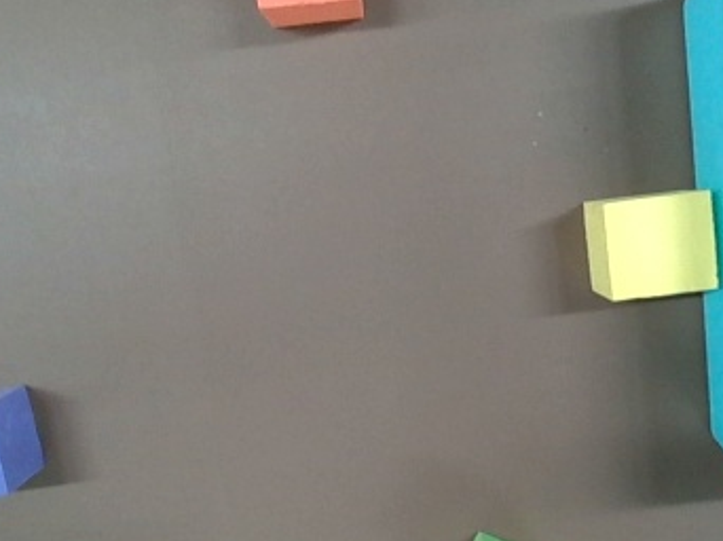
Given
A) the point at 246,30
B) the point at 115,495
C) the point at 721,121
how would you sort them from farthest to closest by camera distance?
the point at 115,495 > the point at 246,30 > the point at 721,121

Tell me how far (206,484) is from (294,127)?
257mm

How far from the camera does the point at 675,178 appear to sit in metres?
0.54

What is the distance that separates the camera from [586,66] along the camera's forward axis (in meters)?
0.53

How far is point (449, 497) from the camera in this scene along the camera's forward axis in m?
0.57

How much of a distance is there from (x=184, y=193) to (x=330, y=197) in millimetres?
98

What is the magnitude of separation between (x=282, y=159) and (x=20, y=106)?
0.18m

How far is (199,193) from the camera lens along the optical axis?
1.825ft

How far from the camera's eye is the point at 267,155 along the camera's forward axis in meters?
0.55

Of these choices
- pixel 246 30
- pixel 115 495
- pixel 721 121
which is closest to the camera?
pixel 721 121

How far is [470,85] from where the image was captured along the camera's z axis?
1.770 ft

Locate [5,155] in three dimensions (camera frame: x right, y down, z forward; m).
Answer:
(-0.240, -0.077, 0.561)

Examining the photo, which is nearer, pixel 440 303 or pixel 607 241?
pixel 607 241

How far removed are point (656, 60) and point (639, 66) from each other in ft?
0.04

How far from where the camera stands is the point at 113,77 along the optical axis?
1.811 feet

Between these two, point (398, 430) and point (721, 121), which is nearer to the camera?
point (721, 121)

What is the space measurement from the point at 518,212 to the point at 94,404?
32.4 cm

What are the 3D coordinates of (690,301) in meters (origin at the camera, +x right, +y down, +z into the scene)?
(0.221, 0.021, 0.545)

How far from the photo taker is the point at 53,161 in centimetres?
56.0

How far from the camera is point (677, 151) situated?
0.54 metres

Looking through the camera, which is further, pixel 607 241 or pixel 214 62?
pixel 214 62

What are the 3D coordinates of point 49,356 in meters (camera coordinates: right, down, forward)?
(-0.219, 0.061, 0.574)

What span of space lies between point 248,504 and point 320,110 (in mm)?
278
